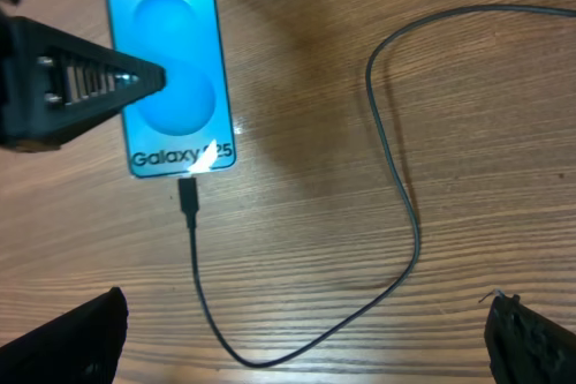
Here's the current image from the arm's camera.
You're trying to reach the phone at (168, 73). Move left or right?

Left.

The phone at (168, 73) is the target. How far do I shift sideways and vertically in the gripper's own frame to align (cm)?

9.2 centimetres left, 3.1 centimetres up.

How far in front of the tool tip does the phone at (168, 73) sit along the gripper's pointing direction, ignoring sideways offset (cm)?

17.7 centimetres.

